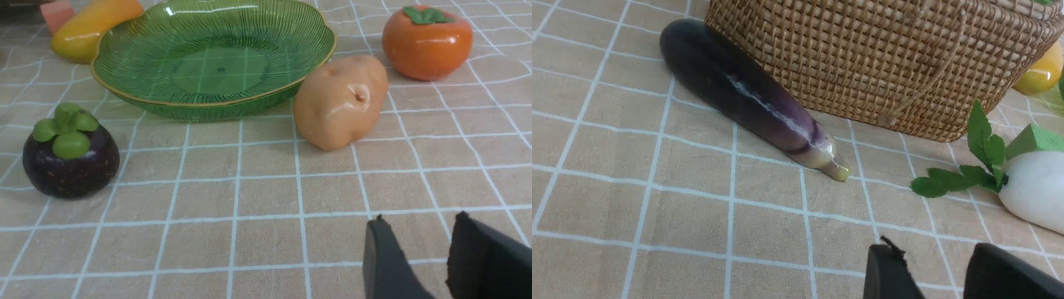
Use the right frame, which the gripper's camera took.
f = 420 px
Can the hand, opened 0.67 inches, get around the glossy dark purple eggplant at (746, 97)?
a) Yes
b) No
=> b
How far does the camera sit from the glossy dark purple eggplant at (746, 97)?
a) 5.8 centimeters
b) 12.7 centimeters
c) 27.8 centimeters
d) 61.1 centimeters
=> c
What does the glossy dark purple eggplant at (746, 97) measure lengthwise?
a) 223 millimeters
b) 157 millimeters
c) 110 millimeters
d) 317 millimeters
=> b
